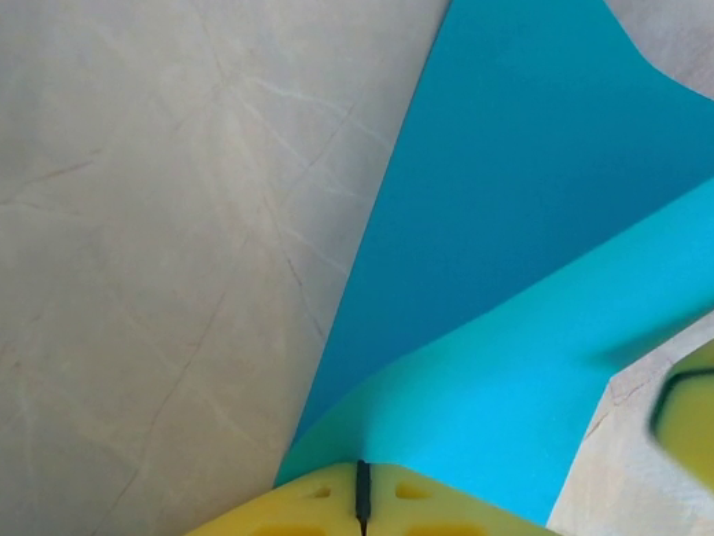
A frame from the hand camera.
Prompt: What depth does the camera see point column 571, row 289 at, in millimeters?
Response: The depth is 106 millimeters.

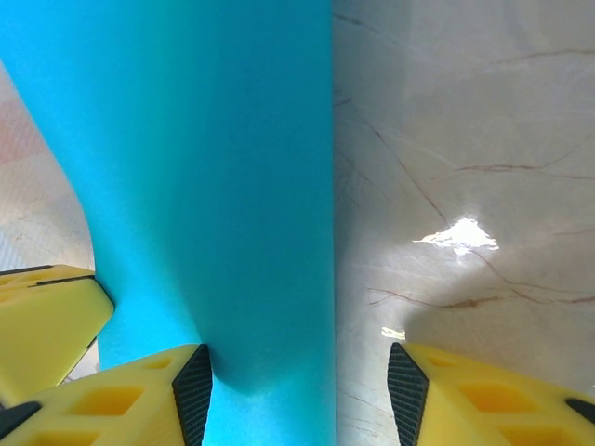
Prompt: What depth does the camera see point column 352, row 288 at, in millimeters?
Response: The depth is 96 millimeters.

